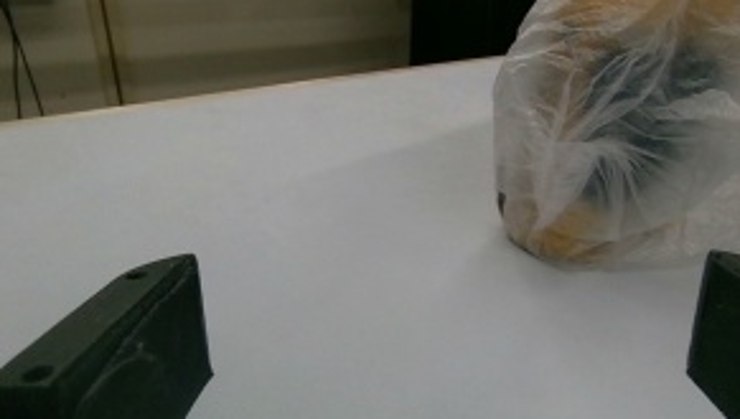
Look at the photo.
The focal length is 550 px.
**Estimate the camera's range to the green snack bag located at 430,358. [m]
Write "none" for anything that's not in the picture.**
none

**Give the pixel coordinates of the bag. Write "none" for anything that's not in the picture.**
670,100

